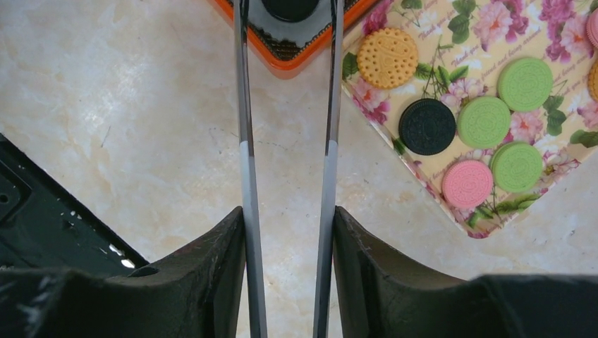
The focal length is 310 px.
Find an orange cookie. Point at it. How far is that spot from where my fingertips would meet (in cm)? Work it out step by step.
Where the fingertips would meet: at (291, 213), depth ≈ 14.9 cm
Orange cookie: at (387, 54), depth ≈ 24.0 cm
Forward = object depth − fingertip depth = 24.0 − 14.9 = 9.1 cm
Right of the fingertips ≈ 7.4 cm
Down from the fingertips ≈ -11.3 cm
Distance = √(forward² + right² + down²) = √(9.1² + 7.4² + (-11.3)²) = 16.3 cm
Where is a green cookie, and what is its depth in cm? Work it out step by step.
Position in the image: (526, 77)
Opposite edges: (498, 84), (552, 84)
Apparent size = 552 − 498 = 54 px
Real size ≈ 4.6 cm
Distance = focal length × real size ÷ apparent size = 310 × 4.6 ÷ 54 = 26.4 cm
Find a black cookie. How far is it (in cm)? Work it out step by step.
Position in the image: (426, 122)
Opposite edges: (407, 147), (447, 107)
Apparent size = √((447 − 407)² + (147 − 107)²) = 57 px
Real size ≈ 4.6 cm
Distance = focal length × real size ÷ apparent size = 310 × 4.6 ÷ 57 = 25.0 cm
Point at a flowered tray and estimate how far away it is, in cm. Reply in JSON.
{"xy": [474, 34], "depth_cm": 25.0}
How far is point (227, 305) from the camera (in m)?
0.100
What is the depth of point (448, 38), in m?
0.250
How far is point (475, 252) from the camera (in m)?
0.288
